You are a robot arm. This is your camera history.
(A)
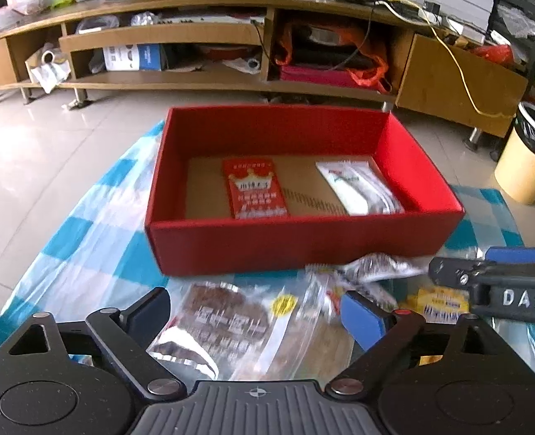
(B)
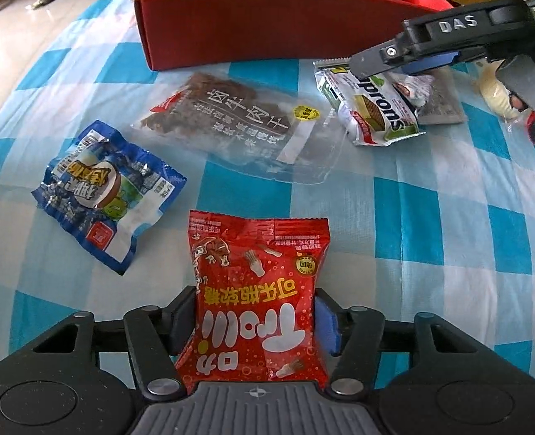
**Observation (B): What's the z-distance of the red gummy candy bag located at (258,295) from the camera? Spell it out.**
fourteen centimetres

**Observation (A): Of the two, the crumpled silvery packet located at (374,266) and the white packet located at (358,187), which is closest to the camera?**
the crumpled silvery packet

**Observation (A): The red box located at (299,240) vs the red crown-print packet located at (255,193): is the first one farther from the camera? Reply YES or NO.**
NO

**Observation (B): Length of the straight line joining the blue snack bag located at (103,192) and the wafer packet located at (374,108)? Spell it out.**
nineteen centimetres

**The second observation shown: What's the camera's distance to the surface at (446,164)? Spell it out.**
twenty-two centimetres

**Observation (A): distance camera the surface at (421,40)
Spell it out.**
sixty-eight centimetres

